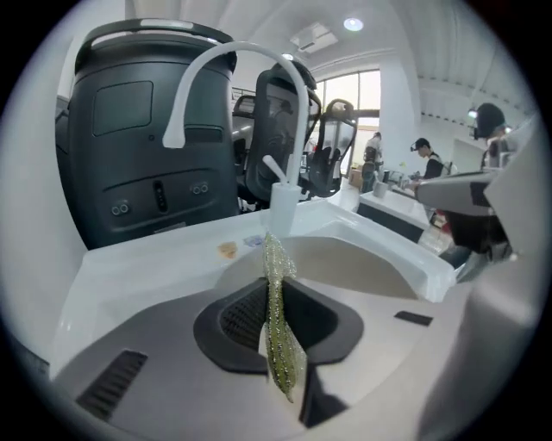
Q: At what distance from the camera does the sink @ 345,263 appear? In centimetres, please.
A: Maybe 23.5 cm.
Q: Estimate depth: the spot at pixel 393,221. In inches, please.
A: Depth: 21.1 in.
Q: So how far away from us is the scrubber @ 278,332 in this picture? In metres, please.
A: Looks like 0.083 m.
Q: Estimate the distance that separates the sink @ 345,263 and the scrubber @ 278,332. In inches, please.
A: 8.1 in
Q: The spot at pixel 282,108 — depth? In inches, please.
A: Close to 20.1 in.
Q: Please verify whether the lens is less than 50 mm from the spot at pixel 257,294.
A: No.
